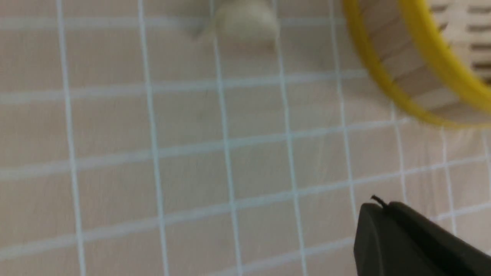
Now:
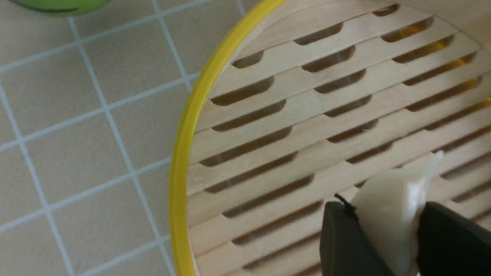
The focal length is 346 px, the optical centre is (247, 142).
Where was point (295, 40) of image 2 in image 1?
out of view
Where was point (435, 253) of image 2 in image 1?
on the gripper
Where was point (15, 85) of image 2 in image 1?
out of view
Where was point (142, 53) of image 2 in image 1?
out of view
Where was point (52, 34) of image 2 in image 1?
out of view
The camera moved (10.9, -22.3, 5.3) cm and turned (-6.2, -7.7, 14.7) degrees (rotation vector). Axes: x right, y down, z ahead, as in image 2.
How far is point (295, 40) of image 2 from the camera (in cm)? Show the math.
In image 1: out of view, so can't triangulate
Depth ≈ 21.1 cm
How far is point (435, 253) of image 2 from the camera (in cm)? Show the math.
In image 1: it moves with the camera, so can't triangulate
Depth ≈ 10.4 cm
